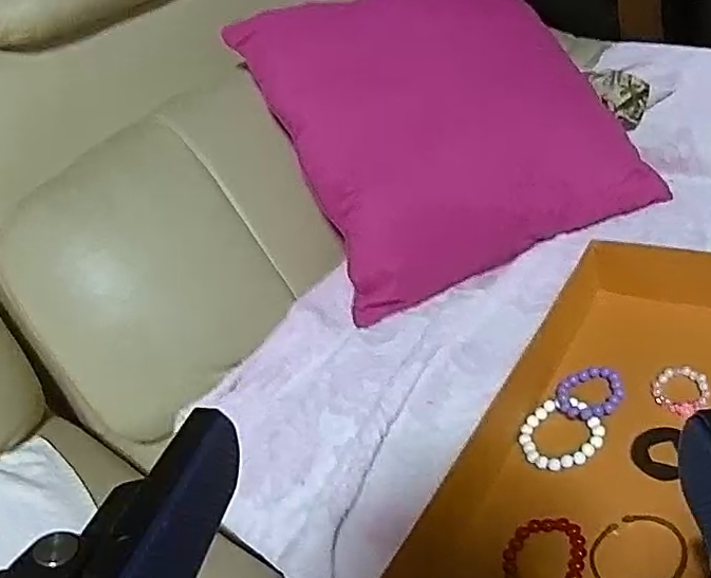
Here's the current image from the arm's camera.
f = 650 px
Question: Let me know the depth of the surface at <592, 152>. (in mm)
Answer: About 666 millimeters from the camera.

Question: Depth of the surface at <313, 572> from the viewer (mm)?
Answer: It's 456 millimeters away.

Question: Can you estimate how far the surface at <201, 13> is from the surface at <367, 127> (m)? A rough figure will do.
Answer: That's roughly 0.32 meters.

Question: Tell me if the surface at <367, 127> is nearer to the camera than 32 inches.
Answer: yes

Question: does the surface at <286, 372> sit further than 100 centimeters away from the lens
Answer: no

